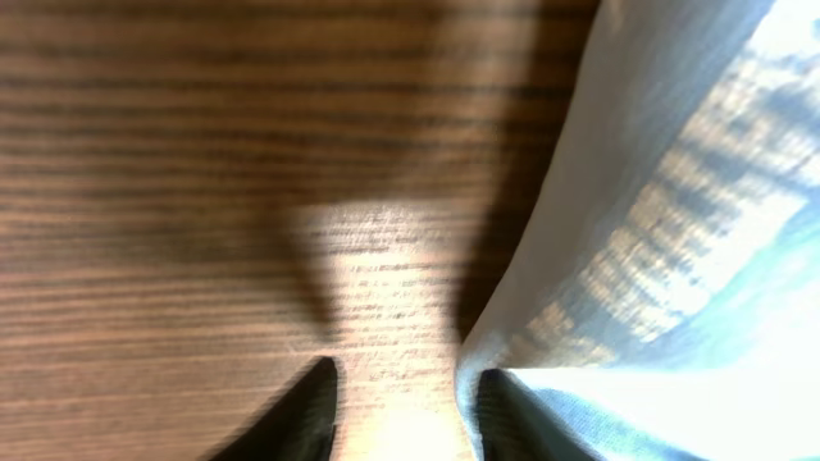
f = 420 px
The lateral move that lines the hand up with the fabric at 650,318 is 2 inches right.
